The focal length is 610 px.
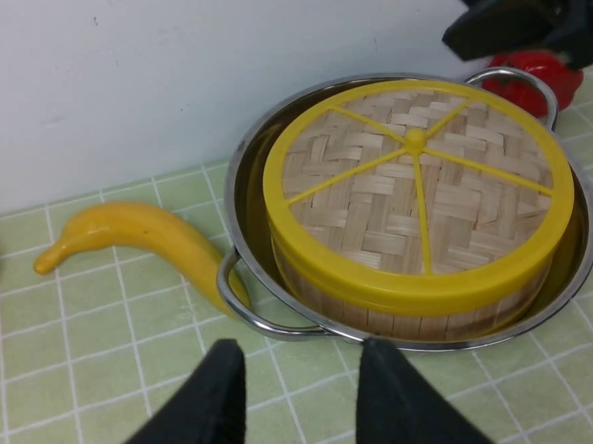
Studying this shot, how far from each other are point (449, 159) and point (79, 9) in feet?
0.933

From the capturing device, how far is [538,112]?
22.24 inches

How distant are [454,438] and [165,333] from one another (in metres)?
0.411

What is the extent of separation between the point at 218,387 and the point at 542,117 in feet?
1.791

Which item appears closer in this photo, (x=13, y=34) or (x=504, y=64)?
(x=13, y=34)

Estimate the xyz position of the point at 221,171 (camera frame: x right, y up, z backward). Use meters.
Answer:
(-0.072, 0.049, -0.584)

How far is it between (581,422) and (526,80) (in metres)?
0.291

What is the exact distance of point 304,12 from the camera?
0.506 m

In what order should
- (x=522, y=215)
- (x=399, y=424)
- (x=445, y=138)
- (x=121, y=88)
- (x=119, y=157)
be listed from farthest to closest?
(x=119, y=157)
(x=121, y=88)
(x=445, y=138)
(x=522, y=215)
(x=399, y=424)

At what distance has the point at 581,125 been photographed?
63.0 centimetres

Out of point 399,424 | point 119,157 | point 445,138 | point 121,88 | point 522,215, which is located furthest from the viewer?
point 119,157

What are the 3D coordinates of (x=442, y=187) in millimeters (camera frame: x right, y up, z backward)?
(100, 24, -416)

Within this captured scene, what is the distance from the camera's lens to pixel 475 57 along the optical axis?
0.355 metres

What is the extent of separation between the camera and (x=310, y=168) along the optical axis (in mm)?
450

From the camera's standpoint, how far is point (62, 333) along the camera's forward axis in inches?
18.41

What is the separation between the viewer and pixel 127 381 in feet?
1.449

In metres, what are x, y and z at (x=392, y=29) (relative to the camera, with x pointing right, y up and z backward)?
(0.087, 0.174, -0.555)

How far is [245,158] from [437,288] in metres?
0.194

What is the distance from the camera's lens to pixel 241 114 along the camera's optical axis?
56.3 cm

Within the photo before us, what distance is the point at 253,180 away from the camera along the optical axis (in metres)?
0.489

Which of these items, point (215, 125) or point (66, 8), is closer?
point (66, 8)

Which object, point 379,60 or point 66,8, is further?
point 379,60
